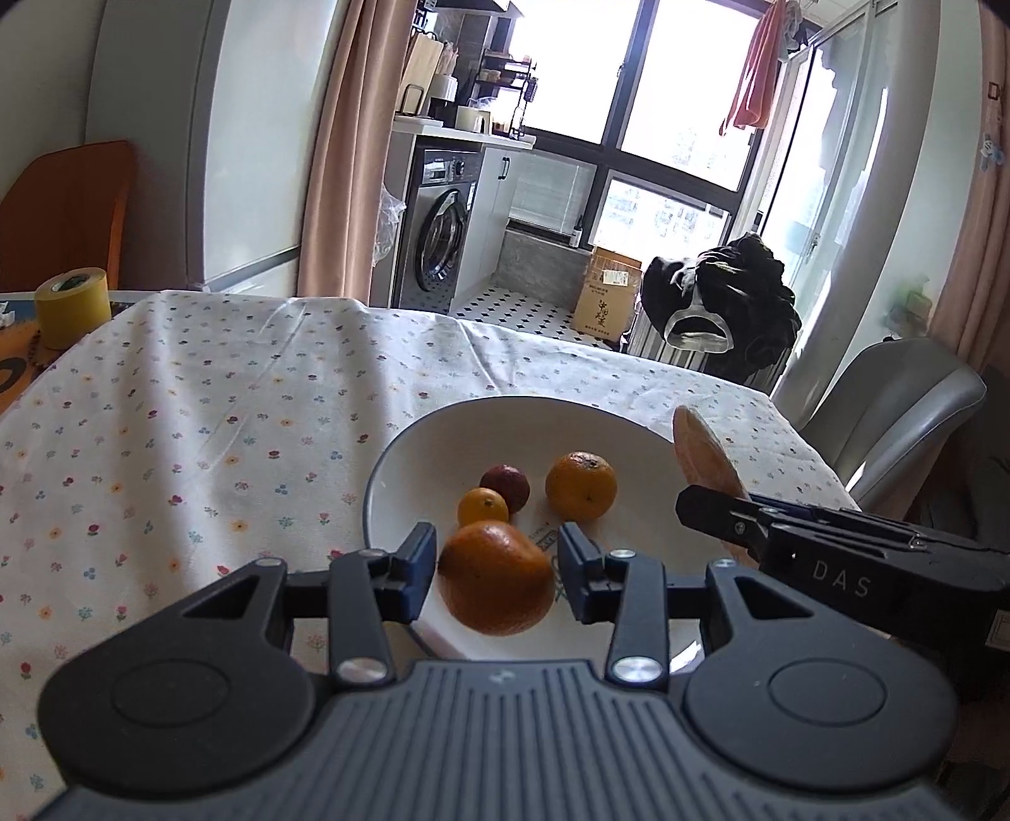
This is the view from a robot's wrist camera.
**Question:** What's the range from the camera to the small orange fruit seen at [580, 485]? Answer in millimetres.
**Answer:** 245 millimetres

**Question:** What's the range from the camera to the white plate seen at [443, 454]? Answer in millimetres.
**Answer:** 248 millimetres

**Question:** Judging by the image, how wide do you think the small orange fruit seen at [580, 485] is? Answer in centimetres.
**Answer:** 3.9 centimetres

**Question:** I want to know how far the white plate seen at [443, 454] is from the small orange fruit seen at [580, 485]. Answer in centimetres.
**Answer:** 7.4 centimetres

